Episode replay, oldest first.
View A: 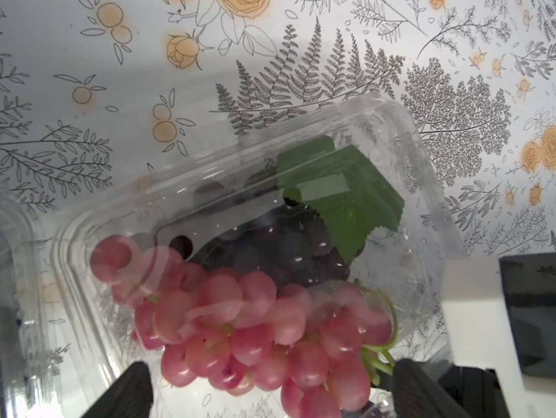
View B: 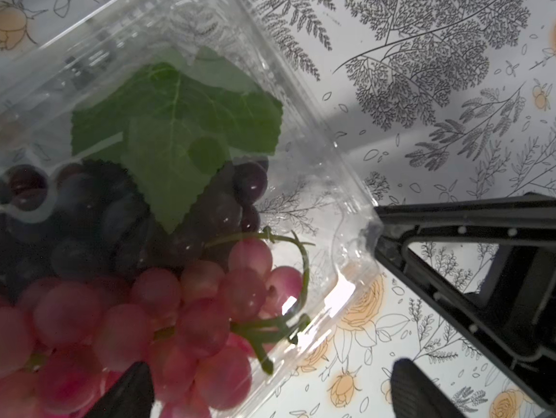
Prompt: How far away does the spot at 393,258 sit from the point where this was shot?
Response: 141 mm

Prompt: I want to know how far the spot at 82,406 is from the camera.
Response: 99 mm

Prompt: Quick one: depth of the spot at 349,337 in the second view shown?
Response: 209 mm

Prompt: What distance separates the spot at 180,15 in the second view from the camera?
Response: 157 mm

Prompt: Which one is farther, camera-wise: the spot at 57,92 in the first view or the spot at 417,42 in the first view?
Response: The spot at 417,42 in the first view

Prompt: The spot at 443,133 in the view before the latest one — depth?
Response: 282 mm

